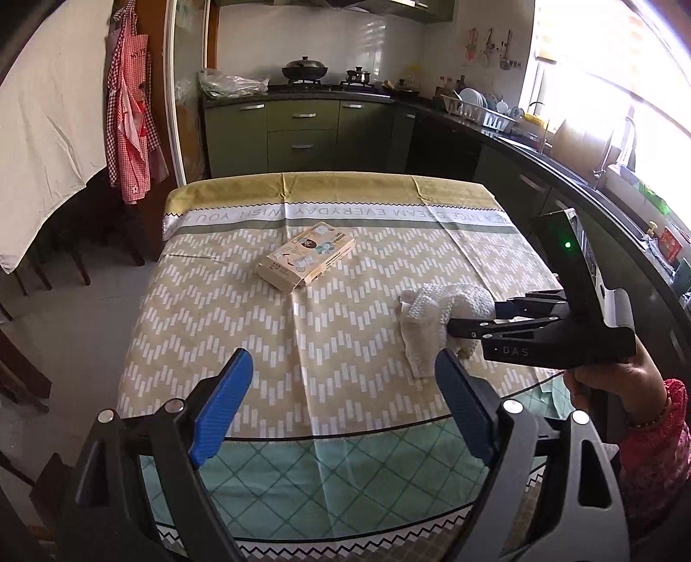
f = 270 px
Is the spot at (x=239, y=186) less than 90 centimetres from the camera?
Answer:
yes
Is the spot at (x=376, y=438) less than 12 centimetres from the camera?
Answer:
no
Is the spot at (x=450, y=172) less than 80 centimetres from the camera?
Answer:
no
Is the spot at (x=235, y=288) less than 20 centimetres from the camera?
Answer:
no
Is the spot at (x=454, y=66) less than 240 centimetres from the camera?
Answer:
yes
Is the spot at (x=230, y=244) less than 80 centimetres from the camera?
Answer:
yes
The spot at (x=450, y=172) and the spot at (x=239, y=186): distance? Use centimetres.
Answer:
approximately 115.4 centimetres
